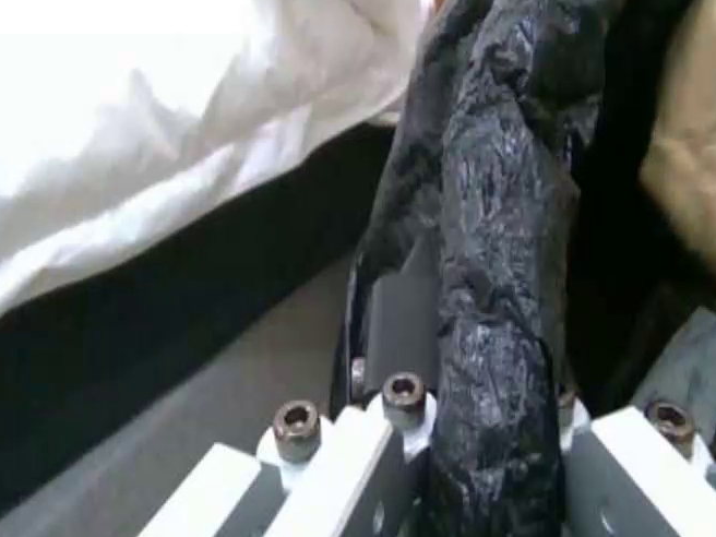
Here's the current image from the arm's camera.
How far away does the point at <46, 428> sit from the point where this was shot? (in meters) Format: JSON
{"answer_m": 0.414}

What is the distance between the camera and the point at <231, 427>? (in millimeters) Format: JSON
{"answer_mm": 577}

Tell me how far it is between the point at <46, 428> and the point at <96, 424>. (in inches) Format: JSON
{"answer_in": 1.5}

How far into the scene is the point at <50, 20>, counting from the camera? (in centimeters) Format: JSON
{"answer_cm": 34.5}

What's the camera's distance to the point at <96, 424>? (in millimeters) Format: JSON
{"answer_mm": 446}

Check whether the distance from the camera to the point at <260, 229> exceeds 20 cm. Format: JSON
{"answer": true}

